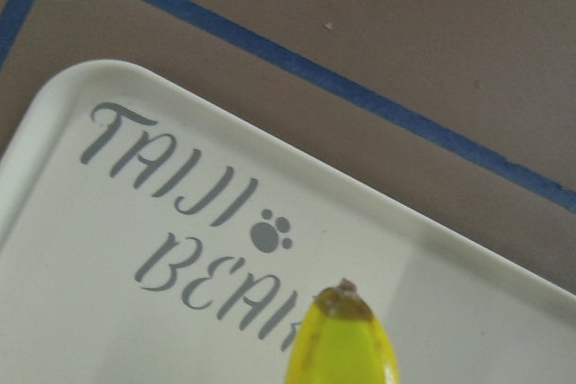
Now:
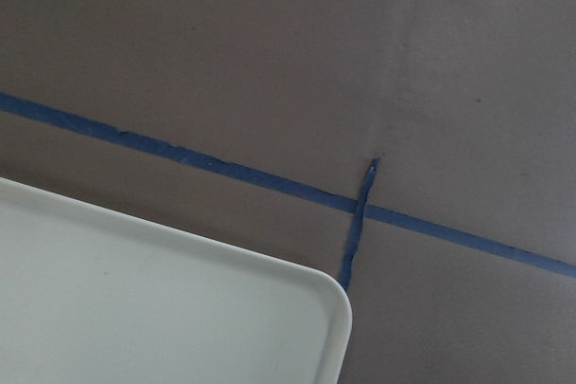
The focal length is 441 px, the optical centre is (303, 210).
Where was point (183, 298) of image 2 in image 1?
[556, 377]
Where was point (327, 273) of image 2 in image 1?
out of view
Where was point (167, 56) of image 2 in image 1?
[575, 78]
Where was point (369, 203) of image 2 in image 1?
out of view
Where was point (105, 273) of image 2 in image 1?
[479, 332]
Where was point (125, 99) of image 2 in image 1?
[524, 125]
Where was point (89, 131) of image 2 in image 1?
[482, 159]
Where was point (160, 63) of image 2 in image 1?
[567, 85]
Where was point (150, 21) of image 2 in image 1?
[562, 34]
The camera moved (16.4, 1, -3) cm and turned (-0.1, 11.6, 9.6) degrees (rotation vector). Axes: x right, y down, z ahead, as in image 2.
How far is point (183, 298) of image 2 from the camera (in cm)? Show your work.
In image 1: (556, 377)
Lens distortion: small
With the camera's turn undone = (556, 377) rotated by (0.1, -11.6, -9.6) degrees = (470, 327)
Disparity in x = 470 − 183 = 287 px
Pixels from centre = 470 − 303 = 167 px
Depth = (focal length × move right − pixels from centre × move ahead) / disparity = (441 × 16.4 − 167 × (-3)) / 287 = (7232.4 − (-501)) / 287 = 7733.4 / 287 = 26.9 cm
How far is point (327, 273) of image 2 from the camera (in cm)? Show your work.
In image 1: out of view, so can't triangulate
Depth by eye ≈ 30.2 cm
